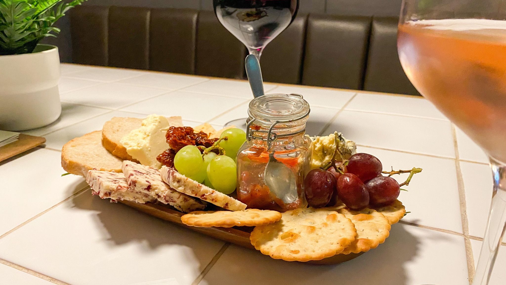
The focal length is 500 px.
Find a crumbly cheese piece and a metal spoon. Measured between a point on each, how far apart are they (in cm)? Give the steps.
Crumbly cheese piece: pixel (199, 189), depth ≈ 36.8 cm
Metal spoon: pixel (273, 167), depth ≈ 39.1 cm
Gap across the image ≈ 5.7 cm
Depth gap = 39.1 − 36.8 = 2.3 cm
Total distance = √(gap across the image² + depth gap²) = √(5.7² + 2.3²) = 6.1 cm
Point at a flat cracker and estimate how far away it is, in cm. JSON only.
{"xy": [305, 235], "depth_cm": 34.5}
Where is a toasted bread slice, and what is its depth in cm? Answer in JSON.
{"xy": [123, 130], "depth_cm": 53.7}
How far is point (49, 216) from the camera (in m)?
0.411
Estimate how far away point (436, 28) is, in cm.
25.3
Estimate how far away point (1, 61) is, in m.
0.565
